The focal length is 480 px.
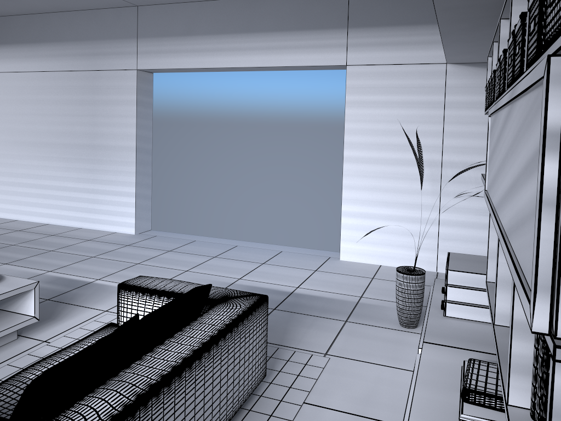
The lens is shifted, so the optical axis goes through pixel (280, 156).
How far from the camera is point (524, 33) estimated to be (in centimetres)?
125

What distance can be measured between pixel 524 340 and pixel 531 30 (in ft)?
2.47

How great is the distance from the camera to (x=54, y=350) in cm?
315

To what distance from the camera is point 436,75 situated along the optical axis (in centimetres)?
510

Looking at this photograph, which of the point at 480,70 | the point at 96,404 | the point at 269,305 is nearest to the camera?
the point at 96,404

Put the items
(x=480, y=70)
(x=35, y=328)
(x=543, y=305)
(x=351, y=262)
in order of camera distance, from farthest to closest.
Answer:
(x=351, y=262), (x=480, y=70), (x=35, y=328), (x=543, y=305)

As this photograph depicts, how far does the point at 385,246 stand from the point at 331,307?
153 centimetres

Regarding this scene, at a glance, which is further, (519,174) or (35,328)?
(35,328)

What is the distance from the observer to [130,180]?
21.5 feet

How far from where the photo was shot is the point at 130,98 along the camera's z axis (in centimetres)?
648

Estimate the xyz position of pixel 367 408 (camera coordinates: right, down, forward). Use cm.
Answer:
(47, 135, 259)

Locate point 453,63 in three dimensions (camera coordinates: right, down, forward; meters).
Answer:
(1.80, -0.97, 5.04)

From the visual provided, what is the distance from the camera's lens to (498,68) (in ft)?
6.89

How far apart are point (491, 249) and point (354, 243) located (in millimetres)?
3301

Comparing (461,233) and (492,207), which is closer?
(492,207)

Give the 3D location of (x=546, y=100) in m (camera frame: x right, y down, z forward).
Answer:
(0.38, -0.08, 0.68)

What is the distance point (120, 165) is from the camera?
259 inches

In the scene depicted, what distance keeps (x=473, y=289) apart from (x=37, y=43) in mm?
6761

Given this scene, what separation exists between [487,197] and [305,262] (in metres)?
3.62

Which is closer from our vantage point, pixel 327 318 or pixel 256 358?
pixel 256 358

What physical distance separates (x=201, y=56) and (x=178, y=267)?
8.63 feet

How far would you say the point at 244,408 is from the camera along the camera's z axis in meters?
2.56

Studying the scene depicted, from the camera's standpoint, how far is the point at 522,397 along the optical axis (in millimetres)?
1215
